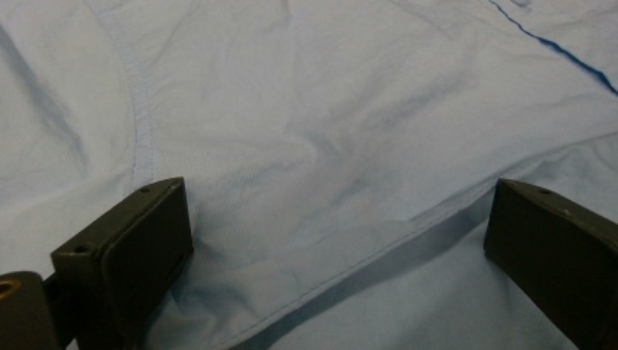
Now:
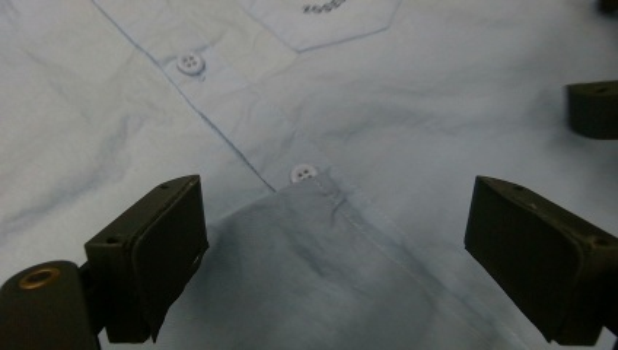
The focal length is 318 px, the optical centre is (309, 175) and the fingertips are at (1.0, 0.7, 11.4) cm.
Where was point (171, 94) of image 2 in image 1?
[504, 20]
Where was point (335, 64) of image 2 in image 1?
out of view
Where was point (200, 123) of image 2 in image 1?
[539, 47]
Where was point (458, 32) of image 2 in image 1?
out of view
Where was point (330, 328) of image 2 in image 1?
out of view
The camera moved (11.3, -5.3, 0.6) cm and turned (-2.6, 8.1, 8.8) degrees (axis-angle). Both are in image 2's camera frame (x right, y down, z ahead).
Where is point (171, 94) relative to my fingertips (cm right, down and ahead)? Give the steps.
Match in image 1: (504, 20)
Lens distortion: small
Without the rotation = (504, 20) rotated by (2.6, -8.1, -8.8) degrees = (426, -11)
Disparity in x = 426 - 171 = 255 px
Pixels from centre = 426 - 309 = 117 px
Depth = (focal length × move right - pixels from centre × move ahead) / disparity = (318 × 11.3 - 117 × 0.6) / 255 = (3593.4 - 70.2) / 255 = 3523.2 / 255 = 13.8 cm
Right of the camera = (x - centre x) × depth / focal length = (171 - 309) × 13.8 / 318 = -6.0 cm
Down from the camera = (y - centre y) × depth / focal length = (94 - 175) × 13.8 / 318 = -3.5 cm
Offset = (right, down, depth) - fingertips = (-6.0, -3.5, 13.8) - (1.0, 0.7, 11.4) = (-7.0, -4.2, 2.4) cm
Is that point where the fingertips would close? no
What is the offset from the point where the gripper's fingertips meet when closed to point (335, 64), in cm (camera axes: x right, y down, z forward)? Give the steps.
Match in image 1: out of view, so can't triangulate
Estimated depth ≈ 14.8 cm
Right of the camera = (x - centre x) × depth / focal length = (335 - 309) × 14.8 / 318 = 1.2 cm
Down from the camera = (y - centre y) × depth / focal length = (64 - 175) × 14.8 / 318 = -5.2 cm
Offset = (right, down, depth) - fingertips = (1.2, -5.2, 14.8) - (1.0, 0.7, 11.4) = (0.2, -5.9, 3.4) cm
Is that point where the fingertips would close? no
